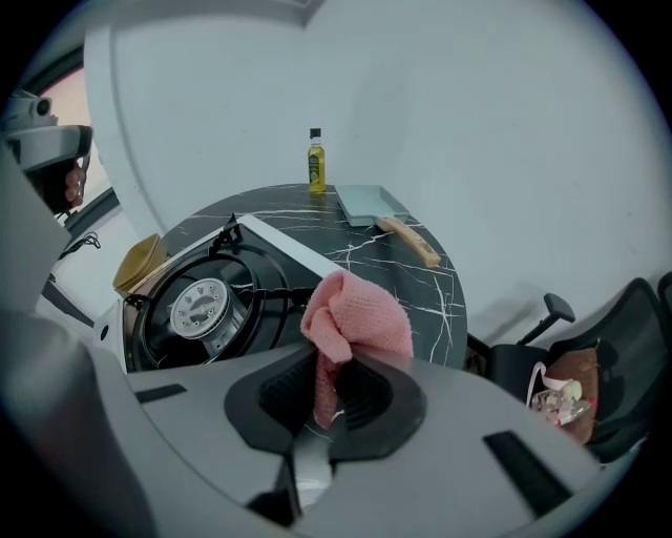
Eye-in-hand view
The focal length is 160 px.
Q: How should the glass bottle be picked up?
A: Upright, with a gentle, firm grip
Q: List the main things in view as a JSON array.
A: ["pink cloth", "gripper", "stove", "bottle", "light blue tray", "wooden handle", "dark round table", "office chair"]
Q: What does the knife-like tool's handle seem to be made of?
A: Wood
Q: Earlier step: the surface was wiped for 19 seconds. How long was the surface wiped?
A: 19 seconds
Q: Give me the range from the camera to the bunched pink knitted cloth at pixel (355,314). (in m)
A: Looks like 0.100 m.
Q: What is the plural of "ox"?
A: Oxen
